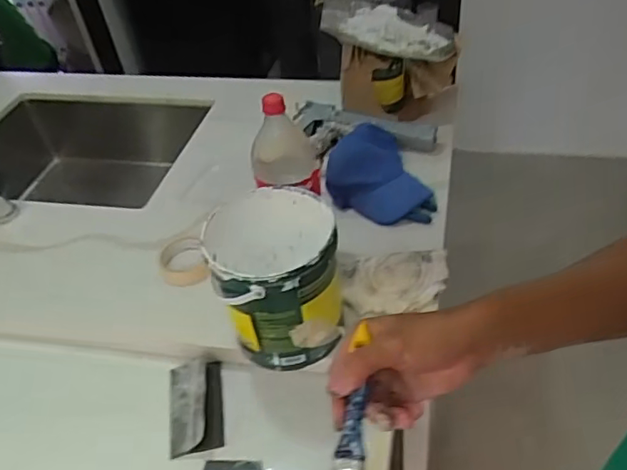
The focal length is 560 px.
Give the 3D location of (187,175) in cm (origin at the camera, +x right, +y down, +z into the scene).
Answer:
(-25.9, -12.4, 118.9)

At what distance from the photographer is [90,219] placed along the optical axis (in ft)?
3.579

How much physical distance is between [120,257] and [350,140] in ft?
1.585

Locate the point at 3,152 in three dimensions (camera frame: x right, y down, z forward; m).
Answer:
(-0.862, -0.230, 1.641)

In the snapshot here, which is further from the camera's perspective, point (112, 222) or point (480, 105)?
point (480, 105)

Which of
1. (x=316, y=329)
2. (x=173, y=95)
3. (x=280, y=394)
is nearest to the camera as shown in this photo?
(x=316, y=329)

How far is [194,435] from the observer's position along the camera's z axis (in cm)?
77.9

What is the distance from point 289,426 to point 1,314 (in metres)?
0.585

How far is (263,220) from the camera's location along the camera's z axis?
0.837 metres

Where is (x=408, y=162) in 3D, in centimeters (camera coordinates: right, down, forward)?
(19.4, -14.8, 114.2)

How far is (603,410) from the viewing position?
1.457 meters

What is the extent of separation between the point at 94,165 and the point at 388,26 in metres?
0.929

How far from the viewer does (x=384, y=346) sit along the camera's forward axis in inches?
16.44

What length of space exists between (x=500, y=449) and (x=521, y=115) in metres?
0.937

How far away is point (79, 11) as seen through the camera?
2.547 m

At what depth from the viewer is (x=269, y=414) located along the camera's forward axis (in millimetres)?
830

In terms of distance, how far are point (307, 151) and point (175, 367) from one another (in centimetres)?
38.5

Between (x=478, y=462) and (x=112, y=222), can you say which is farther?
(x=478, y=462)

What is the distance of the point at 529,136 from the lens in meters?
1.652

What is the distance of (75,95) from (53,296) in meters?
0.672

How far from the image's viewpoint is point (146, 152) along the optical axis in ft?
5.812

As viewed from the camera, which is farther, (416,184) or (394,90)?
(394,90)

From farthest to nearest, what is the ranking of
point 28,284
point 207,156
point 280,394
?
point 207,156 → point 28,284 → point 280,394
